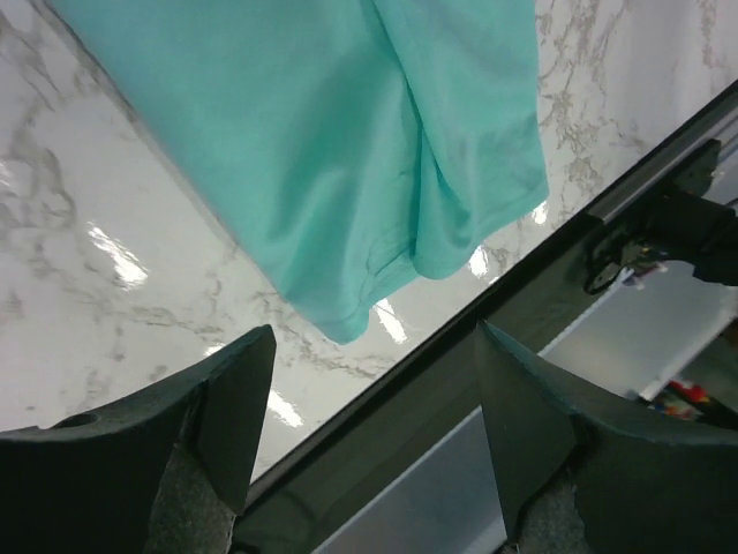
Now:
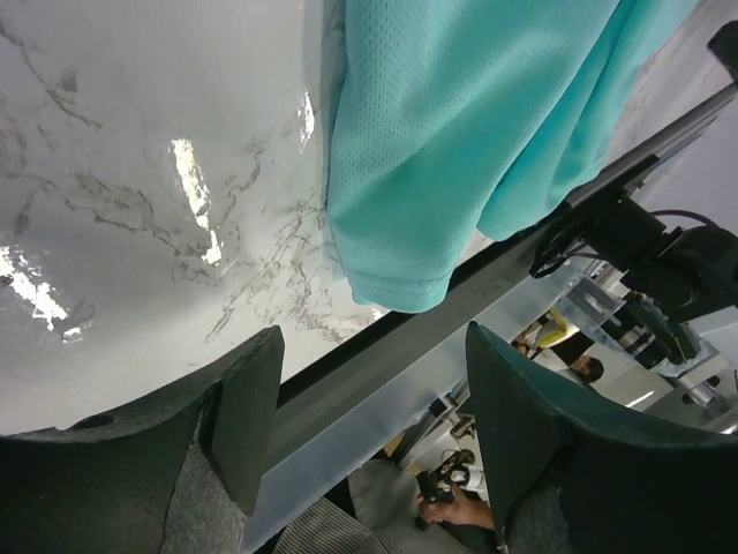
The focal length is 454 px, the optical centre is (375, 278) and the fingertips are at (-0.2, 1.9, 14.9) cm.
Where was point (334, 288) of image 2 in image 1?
[327, 338]
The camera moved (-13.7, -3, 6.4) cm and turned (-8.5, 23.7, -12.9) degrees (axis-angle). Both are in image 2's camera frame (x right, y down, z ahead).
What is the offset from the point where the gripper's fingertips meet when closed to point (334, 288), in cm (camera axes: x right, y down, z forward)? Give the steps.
Same point in image 1: (327, 338)
Lens distortion: small
Without the rotation = (327, 338) rotated by (8.5, -23.7, 12.9) degrees = (112, 236)
Parallax in x = 112 − 334 = -222 px
Pixels from centre = 112 − 375 = -263 px
Depth = (focal length × move right − pixels from centre × move ahead) / parallax = (454 × (-13.7) − (-263) × 6.4) / (-222) = (-6219.8 − (-1683.2)) / (-222) = -4536.6 / (-222) = 20.4 cm
Right of the camera = (x − centre x) × depth / focal length = (334 − 375) × 20.4 / 454 = -1.8 cm
Down from the camera = (y − centre y) × depth / focal length = (288 − 278) × 20.4 / 454 = 0.4 cm
Offset = (right, down, depth) − fingertips = (-1.8, 0.4, 20.4) − (-0.2, 1.9, 14.9) = (-1.6, -1.5, 5.5) cm
Between the fingers? no
